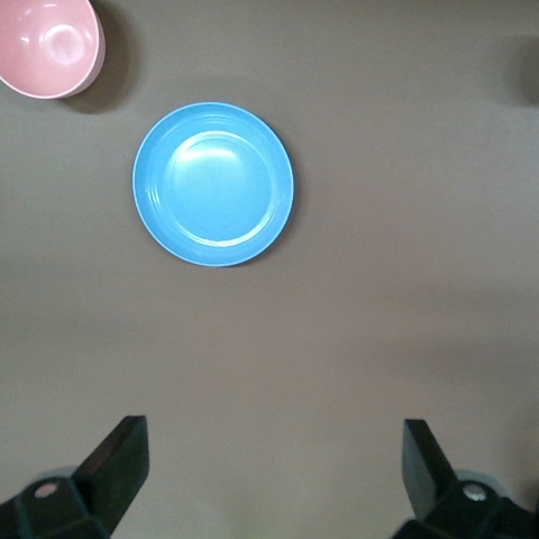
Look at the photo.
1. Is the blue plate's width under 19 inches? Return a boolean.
true
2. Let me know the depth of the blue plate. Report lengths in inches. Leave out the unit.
21.6
